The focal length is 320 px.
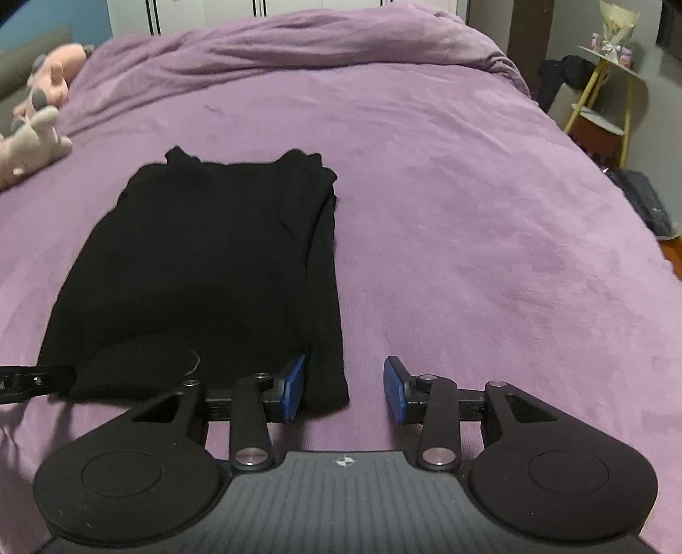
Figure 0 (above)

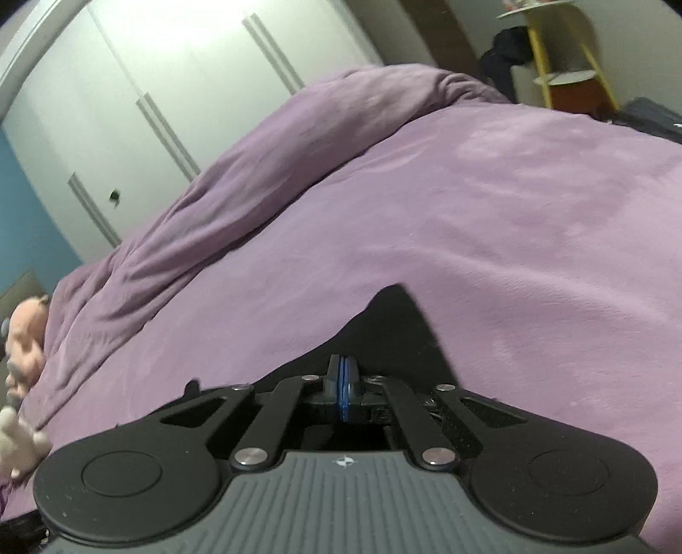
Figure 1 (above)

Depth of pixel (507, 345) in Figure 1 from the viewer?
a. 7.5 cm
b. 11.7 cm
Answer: b. 11.7 cm
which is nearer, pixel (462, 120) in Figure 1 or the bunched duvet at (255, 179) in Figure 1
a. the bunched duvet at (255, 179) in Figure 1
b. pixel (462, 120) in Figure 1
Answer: b. pixel (462, 120) in Figure 1
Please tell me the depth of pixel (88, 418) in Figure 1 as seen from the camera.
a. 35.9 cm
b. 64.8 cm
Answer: a. 35.9 cm
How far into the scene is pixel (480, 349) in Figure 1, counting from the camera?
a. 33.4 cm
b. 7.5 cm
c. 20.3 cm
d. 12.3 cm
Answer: d. 12.3 cm
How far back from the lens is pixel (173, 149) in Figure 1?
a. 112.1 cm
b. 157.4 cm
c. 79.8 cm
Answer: b. 157.4 cm
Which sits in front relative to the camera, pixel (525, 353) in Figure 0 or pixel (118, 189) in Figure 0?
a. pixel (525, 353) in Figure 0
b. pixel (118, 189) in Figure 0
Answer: a. pixel (525, 353) in Figure 0
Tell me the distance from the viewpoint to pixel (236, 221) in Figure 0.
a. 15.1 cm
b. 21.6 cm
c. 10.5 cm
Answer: b. 21.6 cm
